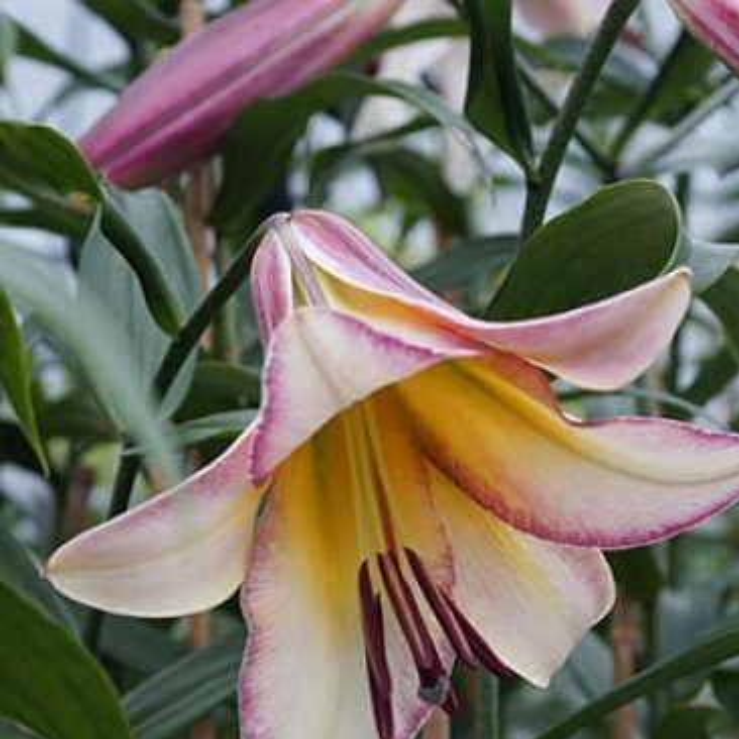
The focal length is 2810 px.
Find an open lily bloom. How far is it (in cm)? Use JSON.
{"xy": [406, 503], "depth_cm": 75.5}
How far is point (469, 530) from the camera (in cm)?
76.2
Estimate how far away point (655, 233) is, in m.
0.76
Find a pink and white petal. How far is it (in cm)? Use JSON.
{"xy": [540, 342], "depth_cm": 68.1}
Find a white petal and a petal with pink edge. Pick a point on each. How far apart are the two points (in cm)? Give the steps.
White petal: pixel (168, 546), depth: about 68.3 cm
Petal with pink edge: pixel (318, 643), depth: about 72.3 cm
Gap across the image: about 4.3 cm
Depth gap = 72.3 - 68.3 = 4.0 cm
Distance = sqrt(gap across the image^2 + depth gap^2) = sqrt(4.3^2 + 4.0^2) = 5.9 cm
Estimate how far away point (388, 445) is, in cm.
75.8
